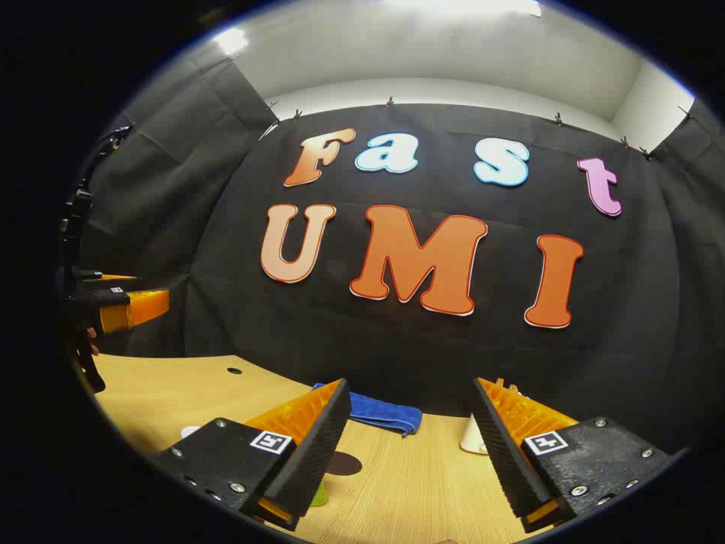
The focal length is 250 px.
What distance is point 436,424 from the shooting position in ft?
1.690

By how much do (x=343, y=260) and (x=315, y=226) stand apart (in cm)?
16.8

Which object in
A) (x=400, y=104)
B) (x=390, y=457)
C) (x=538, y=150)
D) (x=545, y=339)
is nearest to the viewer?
(x=390, y=457)

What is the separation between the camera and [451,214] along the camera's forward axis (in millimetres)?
620

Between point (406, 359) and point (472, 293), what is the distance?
0.264m

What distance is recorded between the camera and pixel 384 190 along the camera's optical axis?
2.318 feet

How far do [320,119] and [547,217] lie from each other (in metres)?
1.042

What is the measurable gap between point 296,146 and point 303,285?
0.682m

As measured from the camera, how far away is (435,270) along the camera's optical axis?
602mm

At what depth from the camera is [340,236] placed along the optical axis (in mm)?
711

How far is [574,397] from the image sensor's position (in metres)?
0.397

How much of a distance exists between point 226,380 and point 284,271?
1.431 ft

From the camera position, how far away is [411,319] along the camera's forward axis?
607 mm

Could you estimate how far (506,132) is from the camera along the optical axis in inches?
24.57

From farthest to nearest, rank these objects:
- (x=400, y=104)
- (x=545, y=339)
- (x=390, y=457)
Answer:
(x=400, y=104), (x=545, y=339), (x=390, y=457)

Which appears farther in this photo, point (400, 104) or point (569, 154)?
point (400, 104)

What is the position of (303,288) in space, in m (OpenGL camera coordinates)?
(-0.180, -0.055, -0.723)

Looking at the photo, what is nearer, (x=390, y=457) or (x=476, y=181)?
(x=390, y=457)

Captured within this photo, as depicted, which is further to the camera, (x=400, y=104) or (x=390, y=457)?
(x=400, y=104)

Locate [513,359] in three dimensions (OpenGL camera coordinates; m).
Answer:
(0.381, -0.260, -0.497)

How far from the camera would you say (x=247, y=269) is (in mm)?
804

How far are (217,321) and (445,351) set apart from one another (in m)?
0.817

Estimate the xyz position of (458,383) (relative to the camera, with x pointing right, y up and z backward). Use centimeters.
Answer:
(24.5, -34.3, -54.7)
